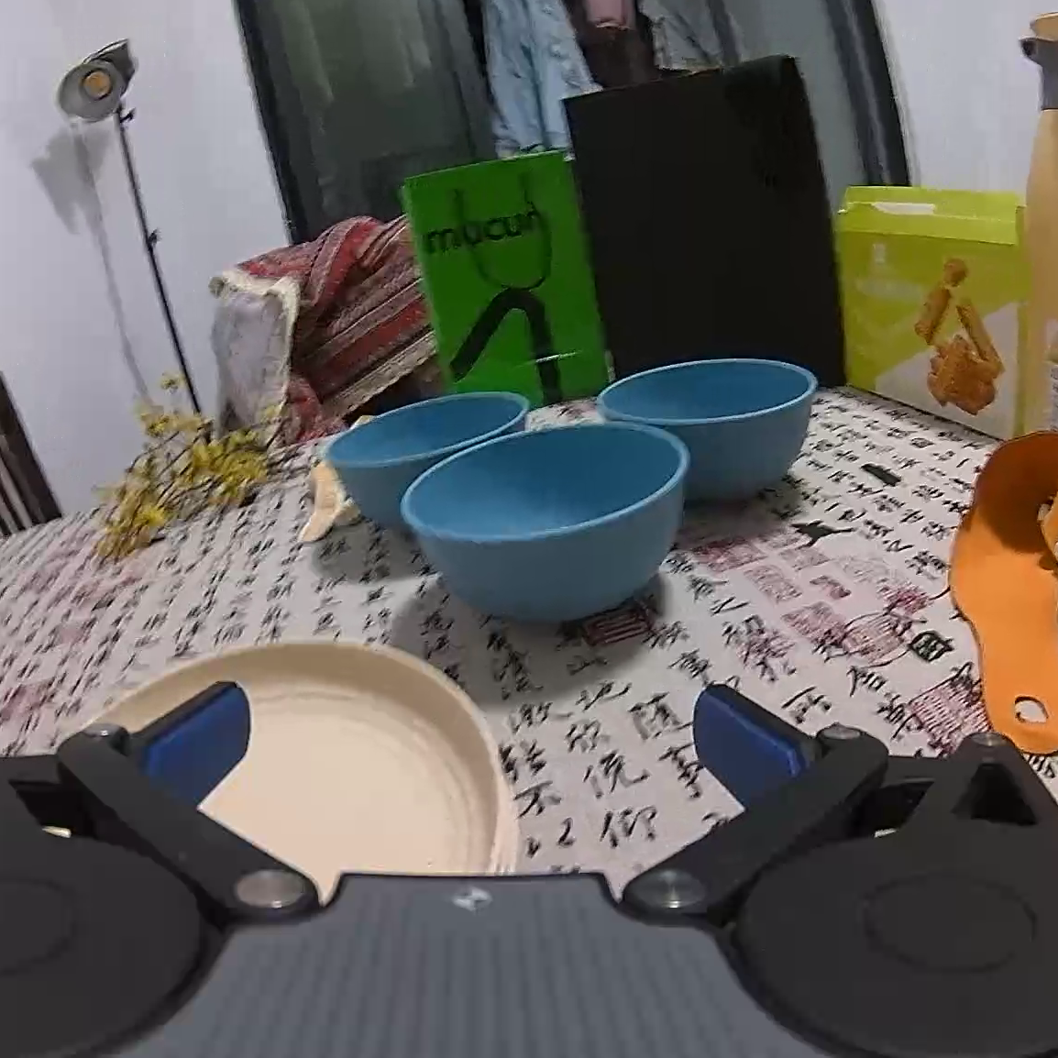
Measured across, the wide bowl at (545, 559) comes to 0.13m.
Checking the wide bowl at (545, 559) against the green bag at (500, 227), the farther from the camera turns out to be the green bag.
